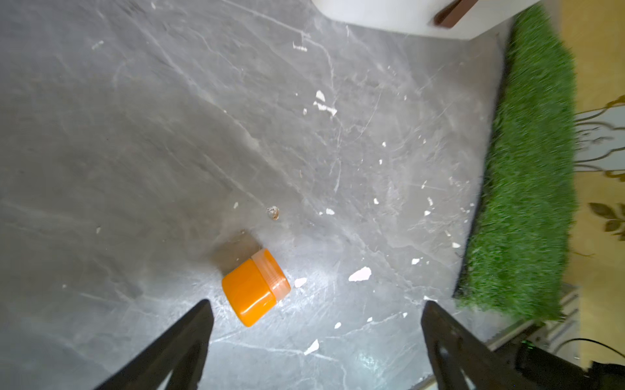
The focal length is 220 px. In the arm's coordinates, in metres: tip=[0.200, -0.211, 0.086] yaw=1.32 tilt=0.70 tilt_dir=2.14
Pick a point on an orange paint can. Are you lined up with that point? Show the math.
Orange paint can: at (254, 286)
Going straight down, the gripper lands at: (277, 277)
Gap right in the picture ≈ -0.014 m
Gap up in the picture ≈ -0.003 m
Picture right, in the arm's axes = (cos(yaw), sin(yaw)) = (cos(1.32), sin(1.32)) = (0.248, 0.969)
Picture up, in the arm's axes = (-sin(yaw), cos(yaw)) = (-0.969, 0.248)
Move = gap right × picture right + gap up × picture up = -0.014 × (0.248, 0.969) + (-0.003) × (-0.969, 0.248) = (-0.001, -0.014) m
New position = tip + move = (0.200, -0.211) + (-0.001, -0.014) = (0.199, -0.225) m
Distance to move = √((-0.001)² + (-0.014)²) = 0.014 m
Lined up (within 0.02 m)? 0.014 < 0.02, so yes
